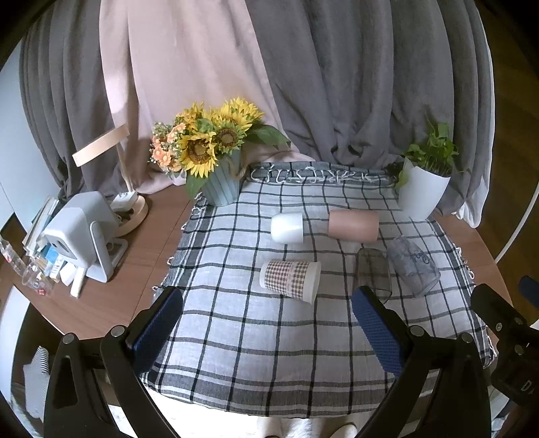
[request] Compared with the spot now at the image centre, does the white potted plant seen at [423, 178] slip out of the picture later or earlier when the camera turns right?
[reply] Later.
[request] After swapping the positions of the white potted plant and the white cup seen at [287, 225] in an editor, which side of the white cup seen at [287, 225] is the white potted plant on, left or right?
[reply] Left.
